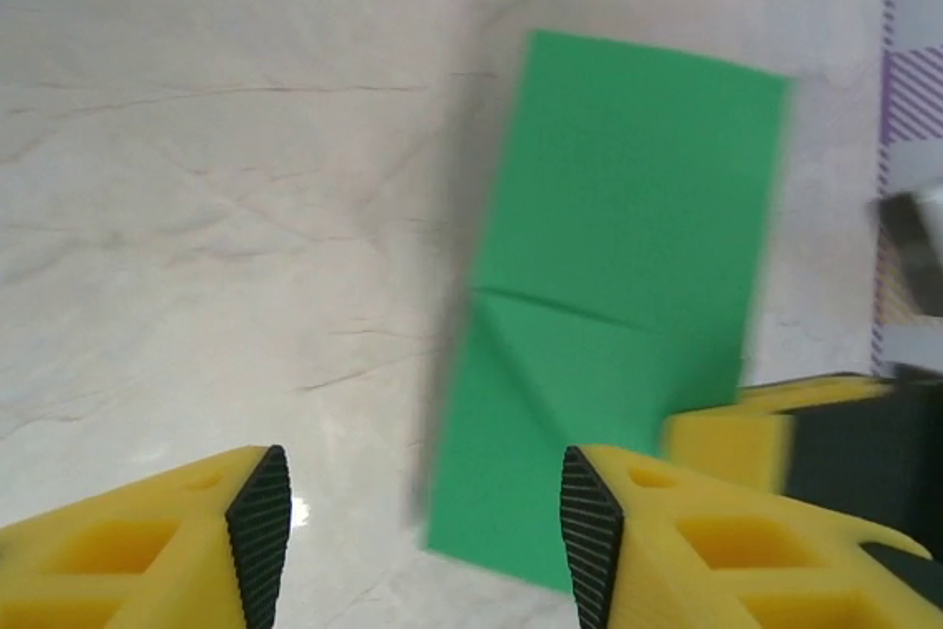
**Question:** Does the end effector need a leftward or rightward shift to align with the paper at 611,299?
**Answer:** right

**Question:** Tell me the along-axis distance from the gripper's tips to the paper at 611,299. Round it.
**Answer:** 12 centimeters

